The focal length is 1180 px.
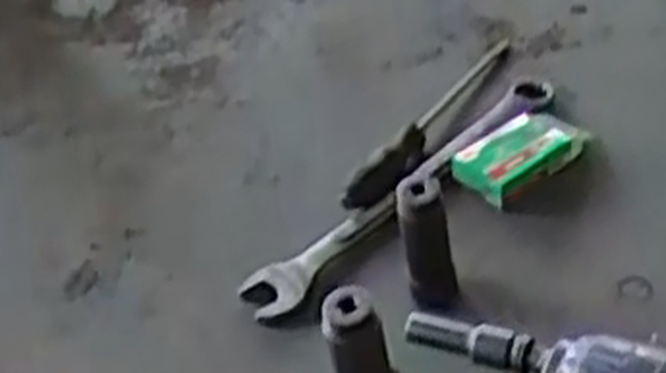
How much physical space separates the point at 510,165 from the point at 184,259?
32.7 centimetres

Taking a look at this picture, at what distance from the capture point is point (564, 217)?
113.1 centimetres

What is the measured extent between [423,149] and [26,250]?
0.399 meters

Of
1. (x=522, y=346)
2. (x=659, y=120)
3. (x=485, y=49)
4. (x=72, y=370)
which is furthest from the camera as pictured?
(x=485, y=49)

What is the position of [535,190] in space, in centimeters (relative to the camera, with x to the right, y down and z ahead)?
(19.5, 0.4, 113.0)

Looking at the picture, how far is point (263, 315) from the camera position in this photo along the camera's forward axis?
40.77 inches

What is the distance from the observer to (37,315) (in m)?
1.085

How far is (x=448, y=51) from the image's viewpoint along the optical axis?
1.363 m

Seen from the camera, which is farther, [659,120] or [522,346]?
[659,120]

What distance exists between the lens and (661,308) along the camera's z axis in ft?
3.266

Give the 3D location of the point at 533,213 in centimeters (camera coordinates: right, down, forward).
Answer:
(19.2, 2.6, 112.0)

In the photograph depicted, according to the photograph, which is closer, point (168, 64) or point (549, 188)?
point (549, 188)

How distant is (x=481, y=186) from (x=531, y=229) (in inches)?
2.52

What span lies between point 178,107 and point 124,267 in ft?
0.751

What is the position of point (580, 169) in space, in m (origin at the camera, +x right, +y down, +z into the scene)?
(0.244, -0.017, 1.154)

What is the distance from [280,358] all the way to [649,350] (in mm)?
450

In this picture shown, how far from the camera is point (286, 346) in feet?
3.388

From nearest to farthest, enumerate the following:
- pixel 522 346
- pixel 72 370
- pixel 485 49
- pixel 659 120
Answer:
pixel 522 346
pixel 72 370
pixel 659 120
pixel 485 49

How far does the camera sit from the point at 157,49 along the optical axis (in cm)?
133.8

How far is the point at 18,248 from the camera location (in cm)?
114.3

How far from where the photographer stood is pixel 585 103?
3.957 ft

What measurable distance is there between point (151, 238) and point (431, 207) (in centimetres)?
29.2
